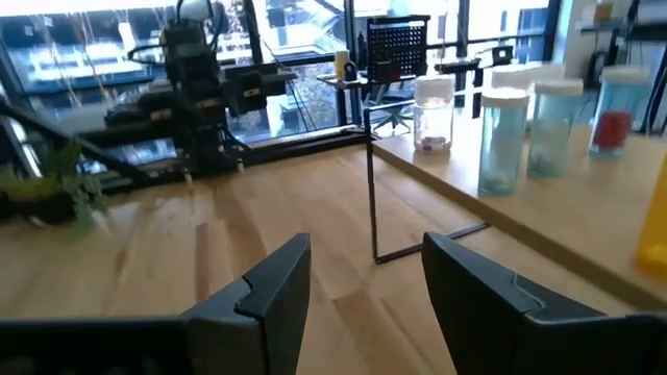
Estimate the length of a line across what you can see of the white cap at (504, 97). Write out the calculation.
Physical size ≈ 2.5 cm
Edge pixels: (482, 97), (528, 97)
Size in pixels = 528 − 482 = 46 px
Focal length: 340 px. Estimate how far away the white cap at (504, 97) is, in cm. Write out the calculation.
Distance = focal length × physical size ÷ size in pixels = 340 × 2.5 ÷ 46 = 18.5 cm
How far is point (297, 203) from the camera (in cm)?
56.0
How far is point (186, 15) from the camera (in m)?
0.56
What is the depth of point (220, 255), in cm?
43.7
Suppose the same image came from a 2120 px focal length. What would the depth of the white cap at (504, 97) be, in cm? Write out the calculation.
Distance = focal length × physical size ÷ size in pixels = 2120 × 2.5 ÷ 46 = 115.2 cm
